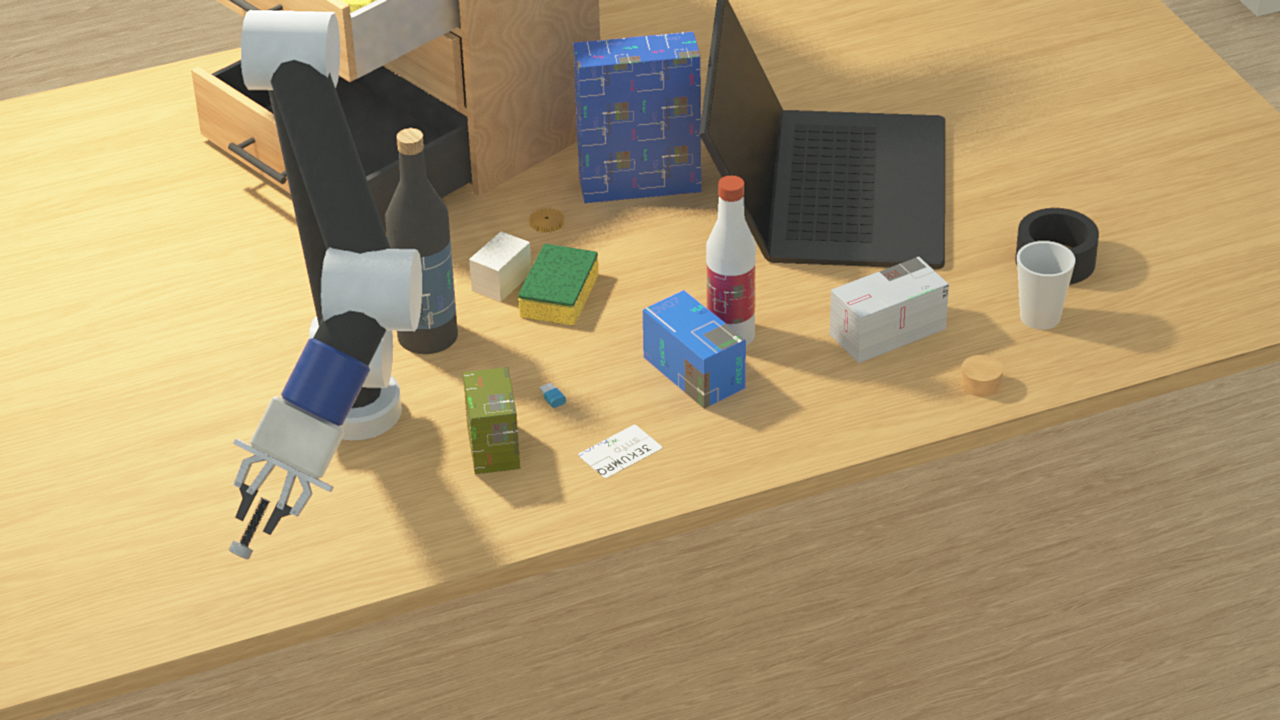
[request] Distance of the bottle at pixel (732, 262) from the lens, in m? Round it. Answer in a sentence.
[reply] That's 3.2 meters.
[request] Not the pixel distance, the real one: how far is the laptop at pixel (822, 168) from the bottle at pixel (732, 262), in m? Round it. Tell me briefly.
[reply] About 0.4 meters.
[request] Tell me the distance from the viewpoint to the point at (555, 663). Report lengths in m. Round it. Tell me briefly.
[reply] 3.9 meters from the camera.
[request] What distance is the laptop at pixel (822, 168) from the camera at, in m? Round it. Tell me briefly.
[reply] 3.5 meters from the camera.
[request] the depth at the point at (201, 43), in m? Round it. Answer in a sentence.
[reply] It's about 5.3 meters away.
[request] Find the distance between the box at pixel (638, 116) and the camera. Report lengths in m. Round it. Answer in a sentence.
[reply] It's about 3.4 meters away.
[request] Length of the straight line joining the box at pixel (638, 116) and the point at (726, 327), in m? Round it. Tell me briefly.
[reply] Close to 0.4 meters.
